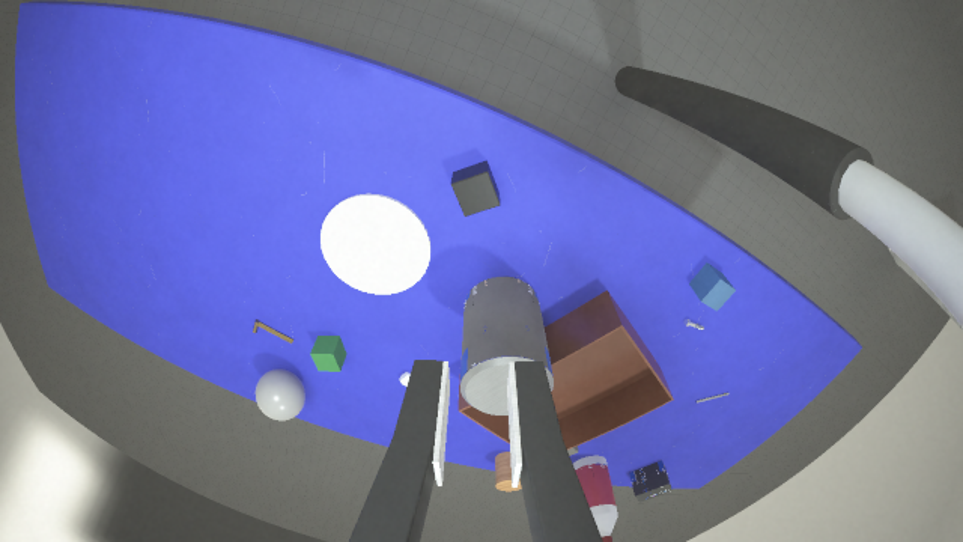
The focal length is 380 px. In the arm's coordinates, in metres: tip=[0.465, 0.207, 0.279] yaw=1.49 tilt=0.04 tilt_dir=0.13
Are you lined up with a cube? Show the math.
Cube: at (476, 188)
Spot straight below the gripper: (479, 178)
Offset right in the picture ≈ -0.002 m
Offset up in the picture ≈ -0.008 m
Picture right, in the arm's axes = (cos(yaw), sin(yaw)) = (cos(1.49), sin(1.49)) = (0.081, 0.997)
Picture up, in the arm's axes = (-sin(yaw), cos(yaw)) = (-0.997, 0.081)
Move = offset right × picture right + offset up × picture up = -0.002 × (0.081, 0.997) + (-0.008) × (-0.997, 0.081) = (0.008, -0.003) m
Target = tip + move = (0.465, 0.207) + (0.008, -0.003) = (0.473, 0.204) m
Length of the move = √(0.008² + (-0.003)²) = 0.009 m
Lined up (within 0.02 m)? 0.009 < 0.02, so yes
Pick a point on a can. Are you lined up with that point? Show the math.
Can: at (500, 341)
Spot straight below the gripper: (479, 178)
Offset right in the picture ≈ 0.017 m
Offset up in the picture ≈ -0.105 m
Picture right, in the arm's axes = (cos(yaw), sin(yaw)) = (cos(1.49), sin(1.49)) = (0.081, 0.997)
Picture up, in the arm's axes = (-sin(yaw), cos(yaw)) = (-0.997, 0.081)
Move = offset right × picture right + offset up × picture up = 0.017 × (0.081, 0.997) + (-0.105) × (-0.997, 0.081) = (0.106, 0.008) m
Target = tip + move = (0.465, 0.207) + (0.106, 0.008) = (0.571, 0.215) m
Length of the move = √(0.106² + 0.008²) = 0.106 m
Lined up (within 0.02 m)? 0.106 ≥ 0.02, so no
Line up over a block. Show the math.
Block: at (328, 354)
Spot straight below the gripper: (479, 178)
Offset right in the picture ≈ -0.161 m
Offset up in the picture ≈ -0.192 m
Picture right, in the arm's axes = (cos(yaw), sin(yaw)) = (cos(1.49), sin(1.49)) = (0.081, 0.997)
Picture up, in the arm's axes = (-sin(yaw), cos(yaw)) = (-0.997, 0.081)
Move = offset right × picture right + offset up × picture up = -0.161 × (0.081, 0.997) + (-0.192) × (-0.997, 0.081) = (0.178, -0.176) m
Target = tip + move = (0.465, 0.207) + (0.178, -0.176) = (0.643, 0.031) m
Length of the move = √(0.178² + (-0.176)²) = 0.250 m
Lined up before moving (within 0.02 m)? 0.250 ≥ 0.02, so no
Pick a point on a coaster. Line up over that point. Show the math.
Coaster: at (375, 244)
Spot straight below the gripper: (479, 178)
Offset right in the picture ≈ -0.094 m
Offset up in the picture ≈ -0.071 m
Picture right, in the arm's axes = (cos(yaw), sin(yaw)) = (cos(1.49), sin(1.49)) = (0.081, 0.997)
Picture up, in the arm's axes = (-sin(yaw), cos(yaw)) = (-0.997, 0.081)
Move = offset right × picture right + offset up × picture up = -0.094 × (0.081, 0.997) + (-0.071) × (-0.997, 0.081) = (0.063, -0.099) m
Target = tip + move = (0.465, 0.207) + (0.063, -0.099) = (0.528, 0.108) m
Length of the move = √(0.063² + (-0.099)²) = 0.117 m
Lined up before moving (within 0.02 m)? 0.117 ≥ 0.02, so no
